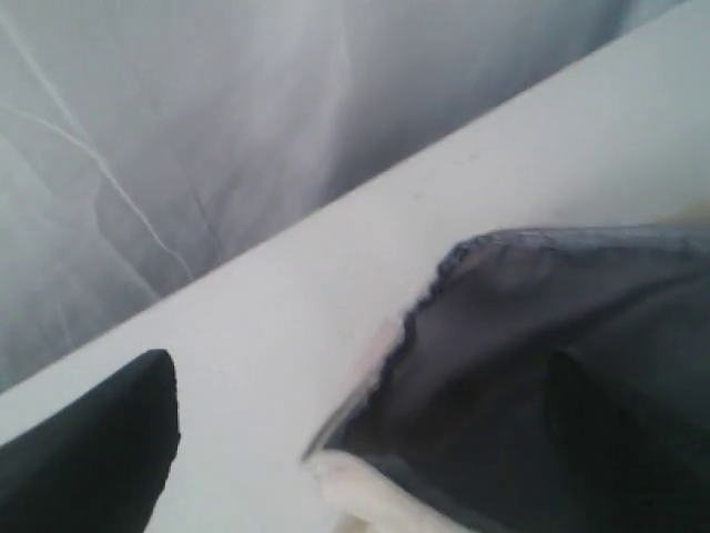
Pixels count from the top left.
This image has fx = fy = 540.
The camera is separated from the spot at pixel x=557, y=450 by 112 millimetres.
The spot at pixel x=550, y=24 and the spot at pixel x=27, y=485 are 640 millimetres apart.
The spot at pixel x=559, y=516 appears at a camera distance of 266 millimetres.
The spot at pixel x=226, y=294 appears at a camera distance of 457 millimetres.
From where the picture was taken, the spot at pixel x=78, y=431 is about 83 millimetres away.
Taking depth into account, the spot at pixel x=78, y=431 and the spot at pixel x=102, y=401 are 9 millimetres apart.
